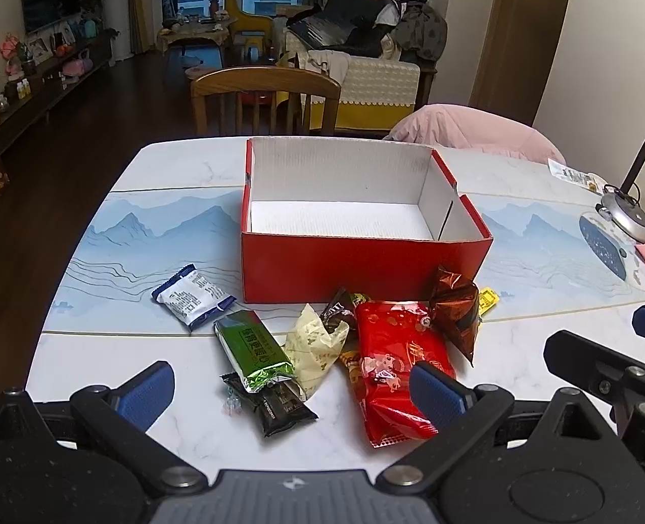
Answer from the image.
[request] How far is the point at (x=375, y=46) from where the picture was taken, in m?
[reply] 1.950
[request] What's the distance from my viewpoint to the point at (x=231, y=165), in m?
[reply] 0.647
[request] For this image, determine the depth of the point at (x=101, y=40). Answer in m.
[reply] 3.125
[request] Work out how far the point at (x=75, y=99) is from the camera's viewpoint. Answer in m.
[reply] 2.759
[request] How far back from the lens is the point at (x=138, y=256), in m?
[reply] 0.465
